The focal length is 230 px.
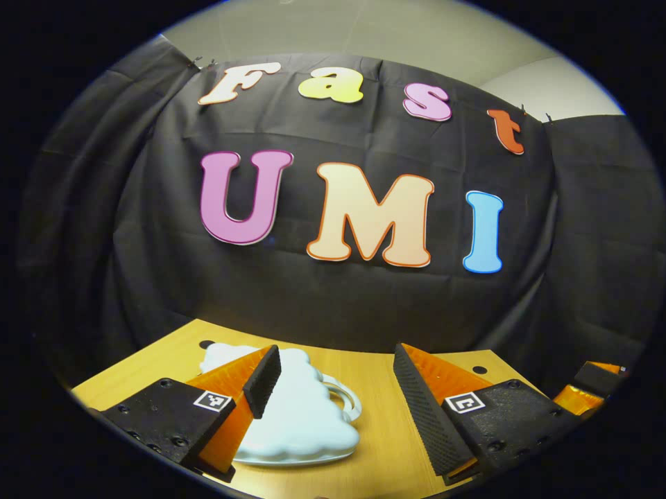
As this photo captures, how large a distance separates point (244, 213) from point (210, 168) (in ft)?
0.703

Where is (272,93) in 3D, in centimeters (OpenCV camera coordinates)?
(-21.2, -60.0, 55.2)

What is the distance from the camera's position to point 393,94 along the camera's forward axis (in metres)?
0.549

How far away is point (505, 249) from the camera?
1.910 ft

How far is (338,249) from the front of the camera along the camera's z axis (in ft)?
1.935

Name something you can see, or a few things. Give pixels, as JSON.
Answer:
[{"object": "wooden table", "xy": [375, 444]}, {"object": "white cloud-shaped suitcase", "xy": [300, 416]}]

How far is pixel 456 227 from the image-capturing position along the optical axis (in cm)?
58.4

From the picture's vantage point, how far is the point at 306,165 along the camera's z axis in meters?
0.573

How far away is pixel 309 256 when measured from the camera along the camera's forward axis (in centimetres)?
59.5

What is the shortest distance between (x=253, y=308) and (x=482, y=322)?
0.764 metres

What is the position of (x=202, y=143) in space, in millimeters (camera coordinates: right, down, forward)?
(-437, -403, 567)

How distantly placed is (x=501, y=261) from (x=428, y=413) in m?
0.746

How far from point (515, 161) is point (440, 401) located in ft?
3.005

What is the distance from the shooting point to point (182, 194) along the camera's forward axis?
23.01 inches

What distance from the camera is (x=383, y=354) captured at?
60.0 centimetres
